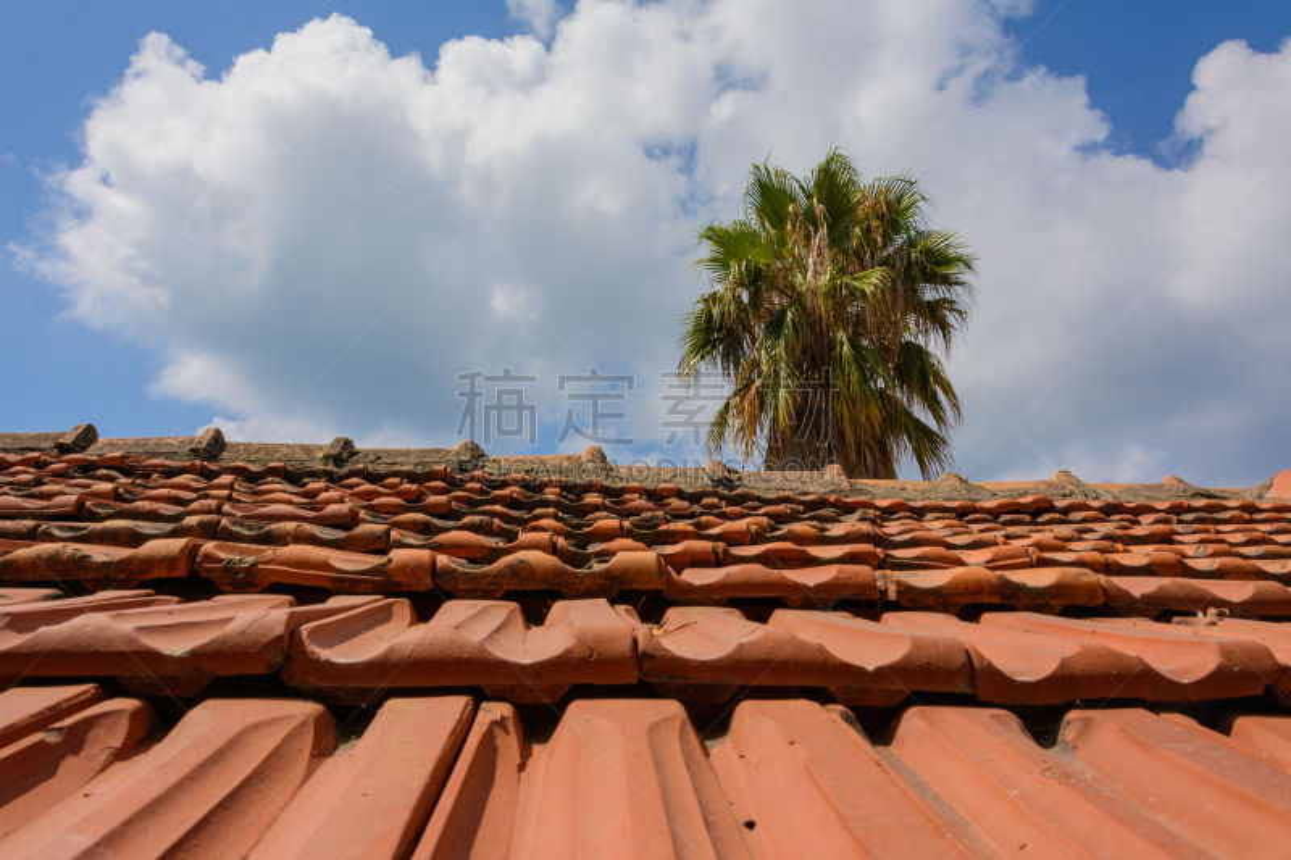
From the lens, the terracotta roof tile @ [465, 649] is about 20in away.
